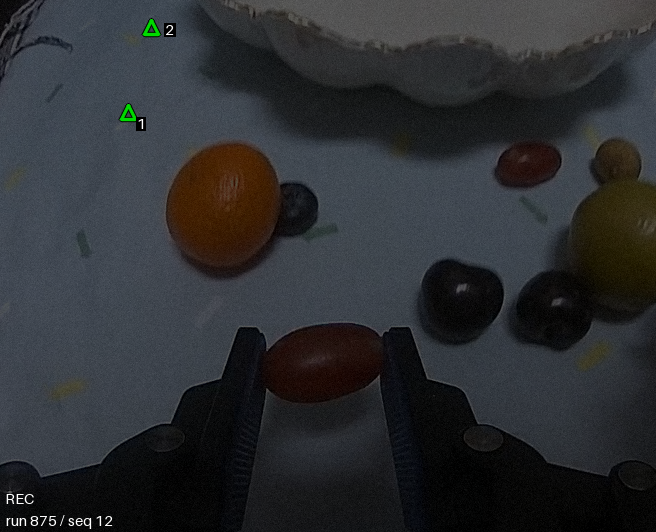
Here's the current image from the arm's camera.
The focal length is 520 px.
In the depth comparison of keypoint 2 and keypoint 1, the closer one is keypoint 1.
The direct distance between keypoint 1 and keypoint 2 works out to 8 cm.
